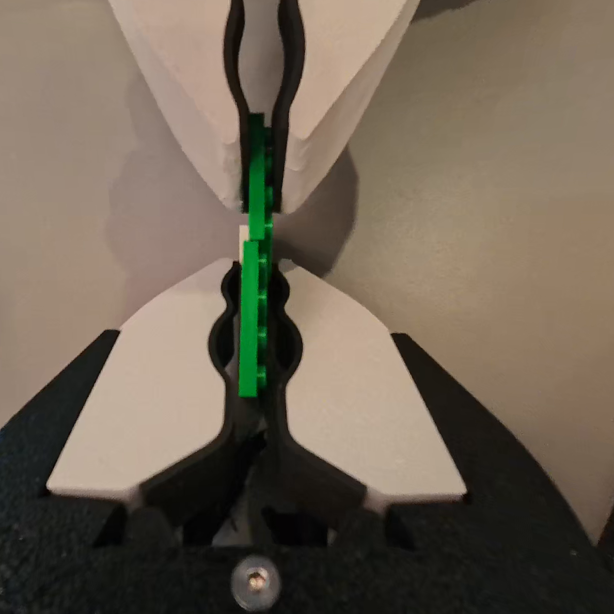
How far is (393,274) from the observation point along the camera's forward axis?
0.492 ft

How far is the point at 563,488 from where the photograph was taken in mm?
132

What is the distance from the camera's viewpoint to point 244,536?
0.425ft

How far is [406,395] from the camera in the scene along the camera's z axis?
0.08m

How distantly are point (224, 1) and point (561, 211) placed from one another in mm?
130

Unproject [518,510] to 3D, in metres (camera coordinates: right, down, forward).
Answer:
(0.030, 0.030, 0.067)

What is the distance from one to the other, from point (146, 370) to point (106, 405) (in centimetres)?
1.1

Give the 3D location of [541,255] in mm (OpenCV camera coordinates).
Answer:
(76, -17, 150)

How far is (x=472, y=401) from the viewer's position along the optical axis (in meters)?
0.08

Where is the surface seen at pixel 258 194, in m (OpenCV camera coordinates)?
(-0.011, -0.025, 0.090)

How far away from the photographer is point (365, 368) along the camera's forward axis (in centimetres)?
8.9

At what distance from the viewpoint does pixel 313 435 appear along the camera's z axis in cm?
7.3

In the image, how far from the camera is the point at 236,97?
0.272ft

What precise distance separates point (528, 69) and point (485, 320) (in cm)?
10.1

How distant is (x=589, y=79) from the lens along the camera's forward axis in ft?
0.55
